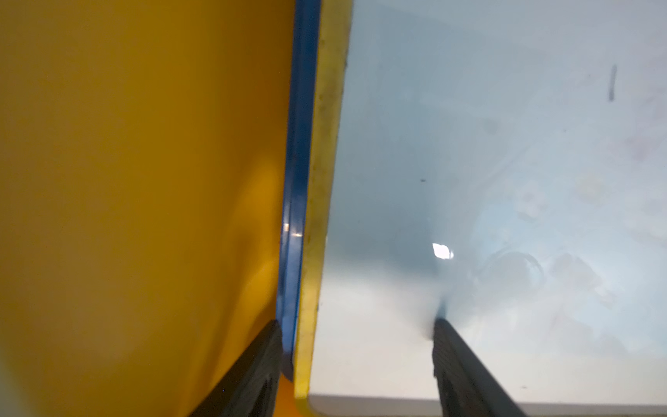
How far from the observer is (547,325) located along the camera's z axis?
0.101 metres

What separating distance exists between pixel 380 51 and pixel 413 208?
0.043 meters

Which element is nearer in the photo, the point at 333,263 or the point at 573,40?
the point at 573,40

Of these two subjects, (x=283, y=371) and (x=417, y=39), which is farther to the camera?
(x=283, y=371)

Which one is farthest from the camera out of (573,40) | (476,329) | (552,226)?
(476,329)

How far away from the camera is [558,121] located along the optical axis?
6.4 cm

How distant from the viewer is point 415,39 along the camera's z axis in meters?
0.057

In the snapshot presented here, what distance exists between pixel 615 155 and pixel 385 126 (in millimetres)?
66

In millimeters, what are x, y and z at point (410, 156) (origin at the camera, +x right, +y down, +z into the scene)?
(22, -14, 71)

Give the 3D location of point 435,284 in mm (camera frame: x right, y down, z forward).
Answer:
(37, 25, 93)

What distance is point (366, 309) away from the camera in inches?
3.85

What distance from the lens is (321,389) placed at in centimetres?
11.5

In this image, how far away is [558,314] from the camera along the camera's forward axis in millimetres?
98

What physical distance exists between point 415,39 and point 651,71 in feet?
0.199

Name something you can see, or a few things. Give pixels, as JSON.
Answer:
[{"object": "box wall", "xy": [128, 170]}, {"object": "blue strip", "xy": [297, 130]}]

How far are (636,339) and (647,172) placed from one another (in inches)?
3.07

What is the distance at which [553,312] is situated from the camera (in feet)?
0.319

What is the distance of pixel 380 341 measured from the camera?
10.5 cm
